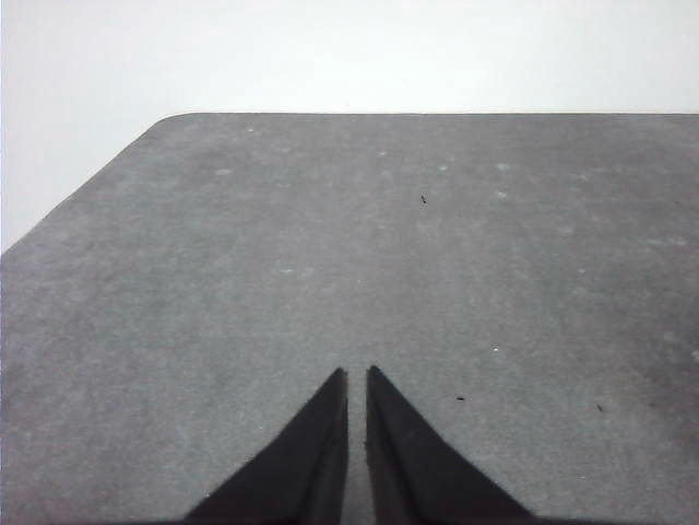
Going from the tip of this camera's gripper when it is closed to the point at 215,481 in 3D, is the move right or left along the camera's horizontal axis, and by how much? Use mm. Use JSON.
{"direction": "left", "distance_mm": 66}

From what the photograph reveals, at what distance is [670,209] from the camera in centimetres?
45.5

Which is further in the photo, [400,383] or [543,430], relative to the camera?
[400,383]

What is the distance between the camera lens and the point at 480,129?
25.38 inches

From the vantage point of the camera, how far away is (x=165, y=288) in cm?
35.6

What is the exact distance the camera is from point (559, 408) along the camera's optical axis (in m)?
0.264

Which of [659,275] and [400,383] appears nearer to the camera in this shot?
[400,383]

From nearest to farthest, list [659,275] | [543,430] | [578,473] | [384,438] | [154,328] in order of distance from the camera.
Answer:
[384,438], [578,473], [543,430], [154,328], [659,275]

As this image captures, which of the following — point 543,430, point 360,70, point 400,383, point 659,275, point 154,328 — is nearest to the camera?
point 543,430

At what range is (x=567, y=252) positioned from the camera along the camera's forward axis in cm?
39.4

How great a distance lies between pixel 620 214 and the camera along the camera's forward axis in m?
0.446

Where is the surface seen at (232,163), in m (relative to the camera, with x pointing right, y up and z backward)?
(-0.140, 0.111, -0.554)

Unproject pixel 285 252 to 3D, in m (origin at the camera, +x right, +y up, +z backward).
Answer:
(-0.058, 0.009, -0.396)

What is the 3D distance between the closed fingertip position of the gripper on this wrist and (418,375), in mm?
167

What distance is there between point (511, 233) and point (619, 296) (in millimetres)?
103

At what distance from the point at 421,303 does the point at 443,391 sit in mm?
79

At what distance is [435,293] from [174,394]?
7.11 inches

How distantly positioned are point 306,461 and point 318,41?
0.659 meters

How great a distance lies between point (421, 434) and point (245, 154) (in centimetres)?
53.3

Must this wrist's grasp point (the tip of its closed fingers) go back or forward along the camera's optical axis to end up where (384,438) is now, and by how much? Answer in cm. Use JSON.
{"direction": "back", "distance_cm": 3.5}

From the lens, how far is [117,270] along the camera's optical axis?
375 mm

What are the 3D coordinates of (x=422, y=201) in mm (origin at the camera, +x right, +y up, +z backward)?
(61, 59, -472)

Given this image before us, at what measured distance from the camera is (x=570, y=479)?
229 millimetres

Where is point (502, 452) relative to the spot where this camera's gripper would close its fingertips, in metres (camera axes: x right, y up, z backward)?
(0.069, -0.062, -0.118)

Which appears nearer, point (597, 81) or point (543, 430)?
point (543, 430)

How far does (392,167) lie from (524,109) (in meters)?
0.277

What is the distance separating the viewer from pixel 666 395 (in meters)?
0.271
